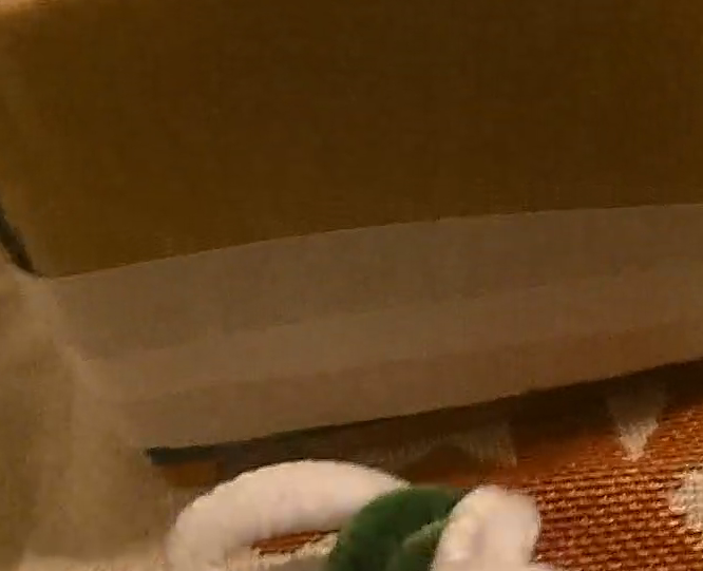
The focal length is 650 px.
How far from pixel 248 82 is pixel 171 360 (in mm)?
49

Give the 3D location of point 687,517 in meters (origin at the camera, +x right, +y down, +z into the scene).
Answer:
(0.072, 0.045, 0.117)

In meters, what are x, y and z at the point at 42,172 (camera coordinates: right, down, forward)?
(-0.038, -0.016, 0.076)

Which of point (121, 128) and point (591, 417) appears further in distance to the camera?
point (591, 417)

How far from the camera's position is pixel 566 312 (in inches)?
4.23

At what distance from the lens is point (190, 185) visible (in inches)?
3.21

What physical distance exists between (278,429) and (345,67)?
0.070m

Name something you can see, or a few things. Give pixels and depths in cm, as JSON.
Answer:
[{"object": "taped cardboard box", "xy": [458, 176], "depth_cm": 8.6}]

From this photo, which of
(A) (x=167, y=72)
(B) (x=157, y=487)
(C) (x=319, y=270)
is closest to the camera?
(A) (x=167, y=72)

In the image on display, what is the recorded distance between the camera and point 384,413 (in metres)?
0.119

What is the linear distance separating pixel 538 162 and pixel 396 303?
31mm

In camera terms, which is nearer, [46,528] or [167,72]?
[167,72]

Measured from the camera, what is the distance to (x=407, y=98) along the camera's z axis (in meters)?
0.078

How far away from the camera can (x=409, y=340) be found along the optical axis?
10.6cm

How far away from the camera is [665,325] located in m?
0.115

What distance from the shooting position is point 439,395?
117mm

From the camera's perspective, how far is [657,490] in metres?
0.123

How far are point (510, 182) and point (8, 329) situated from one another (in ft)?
0.557
